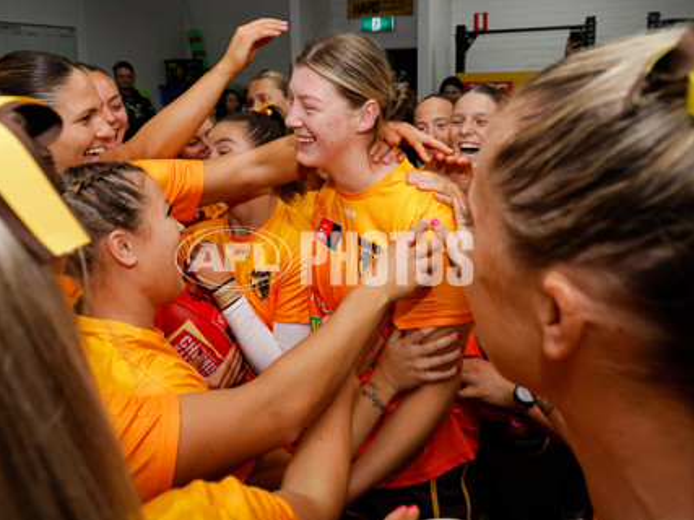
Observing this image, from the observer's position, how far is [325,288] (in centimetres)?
209

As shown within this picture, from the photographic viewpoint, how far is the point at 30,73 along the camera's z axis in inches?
74.6

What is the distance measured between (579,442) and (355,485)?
86 centimetres

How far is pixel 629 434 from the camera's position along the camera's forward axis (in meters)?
0.79

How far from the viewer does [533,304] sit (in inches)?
32.5

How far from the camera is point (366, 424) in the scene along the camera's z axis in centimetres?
164

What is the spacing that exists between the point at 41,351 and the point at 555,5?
10623 mm

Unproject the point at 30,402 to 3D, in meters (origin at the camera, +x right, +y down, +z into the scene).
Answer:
(-0.30, 0.13, 0.55)

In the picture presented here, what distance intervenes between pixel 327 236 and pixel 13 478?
5.71 ft

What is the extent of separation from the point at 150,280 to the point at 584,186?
1.21 m

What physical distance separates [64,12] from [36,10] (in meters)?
0.54

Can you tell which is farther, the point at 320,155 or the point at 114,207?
the point at 320,155

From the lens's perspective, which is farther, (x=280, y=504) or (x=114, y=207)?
(x=114, y=207)

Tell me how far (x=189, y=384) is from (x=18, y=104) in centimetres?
87

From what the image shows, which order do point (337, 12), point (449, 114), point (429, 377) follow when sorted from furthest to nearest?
point (337, 12)
point (449, 114)
point (429, 377)

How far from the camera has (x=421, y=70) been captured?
9790mm

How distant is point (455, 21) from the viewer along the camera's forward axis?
34.0ft

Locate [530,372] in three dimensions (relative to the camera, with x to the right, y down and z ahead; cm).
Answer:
(27, 17, 90)

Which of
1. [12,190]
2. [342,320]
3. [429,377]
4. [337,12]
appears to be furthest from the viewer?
[337,12]

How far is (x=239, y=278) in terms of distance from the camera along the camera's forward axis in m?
2.39

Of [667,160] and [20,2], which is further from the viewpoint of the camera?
[20,2]

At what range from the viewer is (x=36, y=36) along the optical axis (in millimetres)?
9556

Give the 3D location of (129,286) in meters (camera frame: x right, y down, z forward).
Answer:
(-0.58, 0.07, 1.57)
